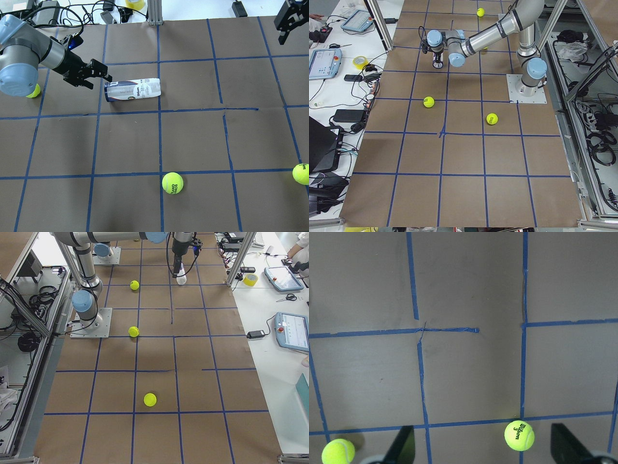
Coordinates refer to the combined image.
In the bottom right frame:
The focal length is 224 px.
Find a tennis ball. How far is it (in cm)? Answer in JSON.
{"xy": [520, 435], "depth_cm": 50.9}
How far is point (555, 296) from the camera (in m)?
0.49
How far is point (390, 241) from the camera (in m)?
0.45
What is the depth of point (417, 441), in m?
0.56
